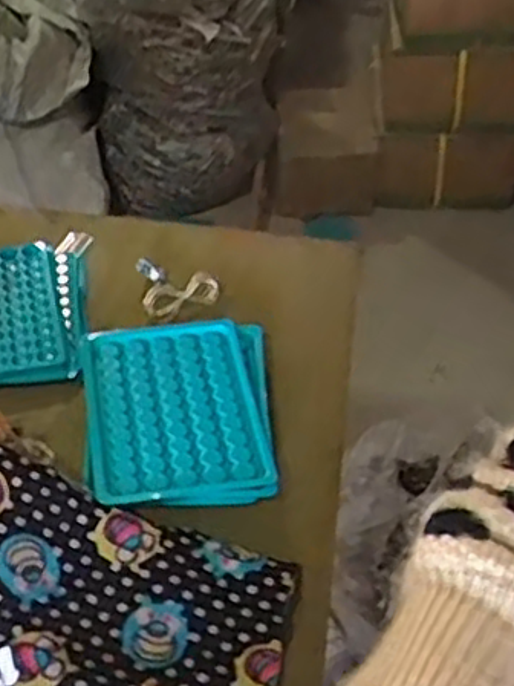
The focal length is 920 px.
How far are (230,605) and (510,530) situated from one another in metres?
0.148

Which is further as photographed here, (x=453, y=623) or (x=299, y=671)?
(x=299, y=671)

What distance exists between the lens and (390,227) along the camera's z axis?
1.979m

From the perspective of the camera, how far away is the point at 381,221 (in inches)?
77.26

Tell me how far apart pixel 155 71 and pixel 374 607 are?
1139 mm

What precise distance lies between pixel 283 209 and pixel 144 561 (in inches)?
60.01

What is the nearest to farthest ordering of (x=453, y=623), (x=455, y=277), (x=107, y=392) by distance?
(x=453, y=623), (x=107, y=392), (x=455, y=277)

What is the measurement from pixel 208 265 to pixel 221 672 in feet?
1.031

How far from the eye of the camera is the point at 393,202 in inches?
76.63

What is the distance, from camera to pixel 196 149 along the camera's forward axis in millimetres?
1845

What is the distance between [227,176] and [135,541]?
4.987 feet

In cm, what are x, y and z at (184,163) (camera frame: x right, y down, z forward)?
(-14.9, -36.3, 185.5)

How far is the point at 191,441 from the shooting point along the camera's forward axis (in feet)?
1.672

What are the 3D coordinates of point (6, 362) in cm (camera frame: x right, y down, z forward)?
(-15.4, 1.2, 55.2)

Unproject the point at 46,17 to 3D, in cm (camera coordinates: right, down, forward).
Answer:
(-41.1, -63.4, 176.9)

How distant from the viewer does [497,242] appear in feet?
6.368

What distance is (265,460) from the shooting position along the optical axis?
0.495 meters

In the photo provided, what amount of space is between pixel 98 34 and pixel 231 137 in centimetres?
33.3

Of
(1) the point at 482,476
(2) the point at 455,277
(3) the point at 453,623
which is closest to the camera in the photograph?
(3) the point at 453,623

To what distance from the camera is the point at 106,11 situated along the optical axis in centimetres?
173.6

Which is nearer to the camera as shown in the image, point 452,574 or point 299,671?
point 452,574

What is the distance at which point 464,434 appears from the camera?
1231mm

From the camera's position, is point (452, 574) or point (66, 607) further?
point (66, 607)
